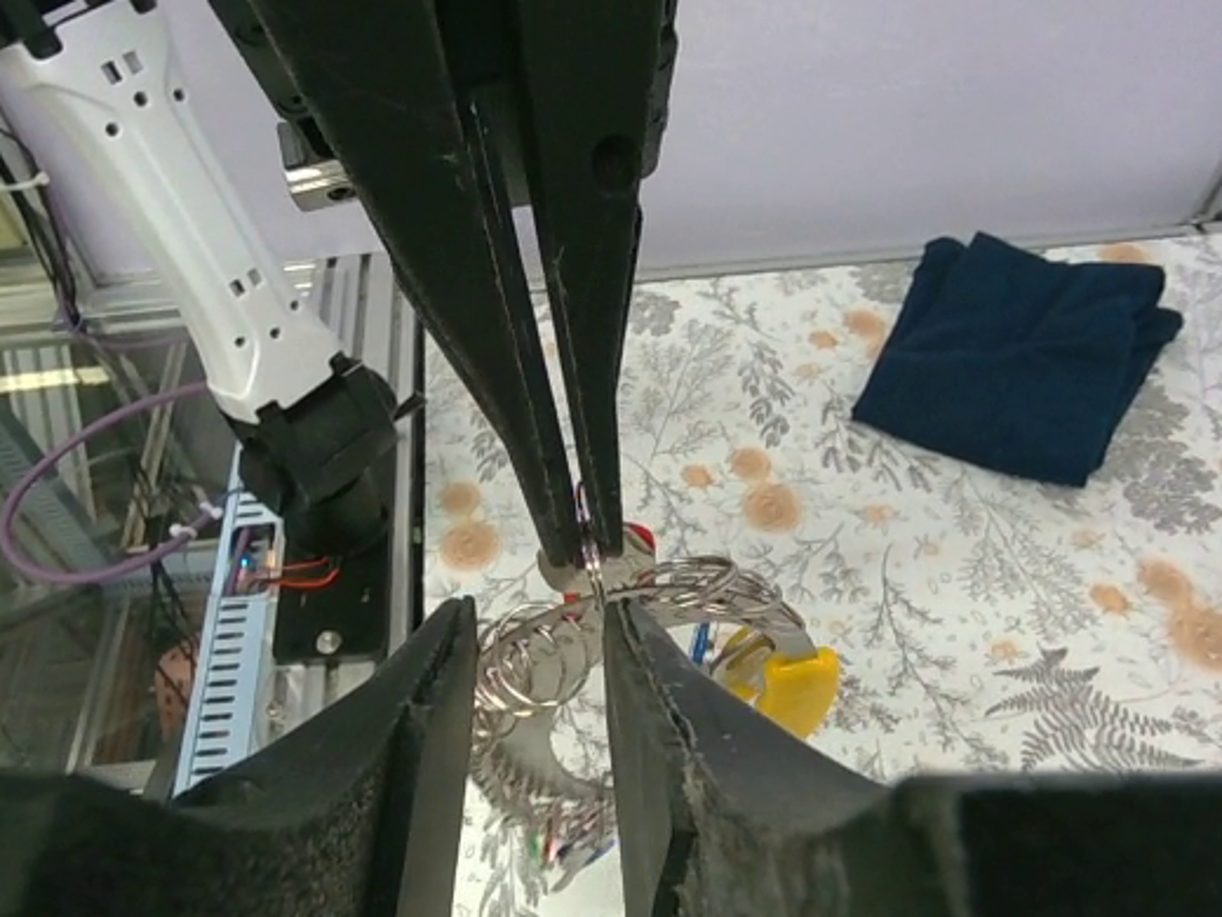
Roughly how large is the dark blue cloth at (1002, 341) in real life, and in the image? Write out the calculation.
True span ≈ 16.9 cm
Edges: (908, 301), (1131, 396)
Span in pixels = √((1131 − 908)² + (396 − 301)²) = 242 px
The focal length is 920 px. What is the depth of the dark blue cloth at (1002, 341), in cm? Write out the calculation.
Distance = focal length × true span / span in pixels = 920 × 16.9 / 242 = 64.2 cm
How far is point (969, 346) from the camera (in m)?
0.65
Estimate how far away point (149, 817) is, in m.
0.04
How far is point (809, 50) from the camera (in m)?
0.70
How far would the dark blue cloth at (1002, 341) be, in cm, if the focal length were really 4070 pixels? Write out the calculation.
Distance = focal length × true span / span in pixels = 4070 × 16.9 / 242 = 284.2 cm
